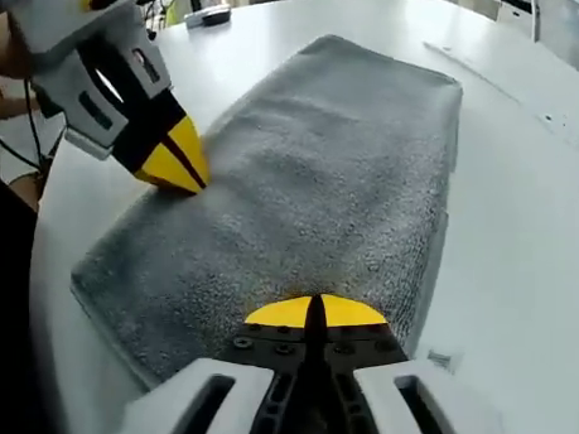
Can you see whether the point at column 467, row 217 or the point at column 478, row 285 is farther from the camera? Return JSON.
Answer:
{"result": "point at column 467, row 217"}
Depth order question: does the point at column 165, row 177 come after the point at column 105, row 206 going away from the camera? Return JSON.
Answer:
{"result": false}
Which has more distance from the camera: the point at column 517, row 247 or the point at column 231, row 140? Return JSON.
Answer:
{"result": "point at column 231, row 140"}
